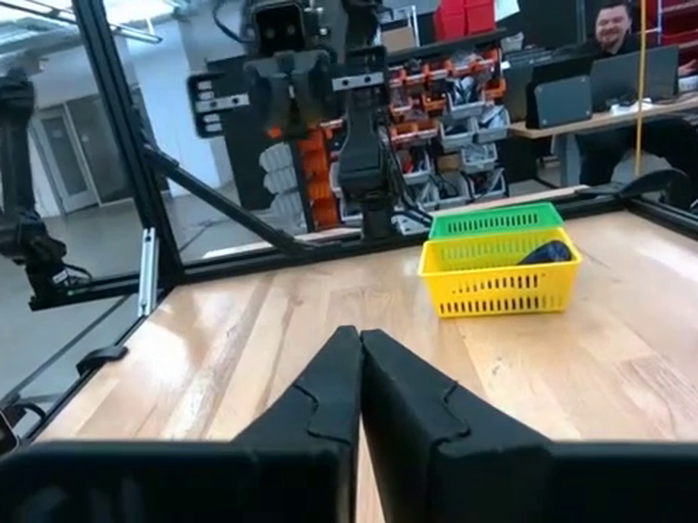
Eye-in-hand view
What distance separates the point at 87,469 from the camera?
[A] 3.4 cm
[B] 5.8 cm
[A] 3.4 cm
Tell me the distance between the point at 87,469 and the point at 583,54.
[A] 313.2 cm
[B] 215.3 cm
[B] 215.3 cm
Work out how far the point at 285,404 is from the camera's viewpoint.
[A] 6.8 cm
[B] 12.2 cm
[A] 6.8 cm
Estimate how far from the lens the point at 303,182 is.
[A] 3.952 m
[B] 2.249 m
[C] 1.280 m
[B] 2.249 m
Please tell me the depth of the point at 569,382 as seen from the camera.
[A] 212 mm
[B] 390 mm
[B] 390 mm
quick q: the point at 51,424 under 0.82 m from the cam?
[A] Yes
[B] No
[A] Yes
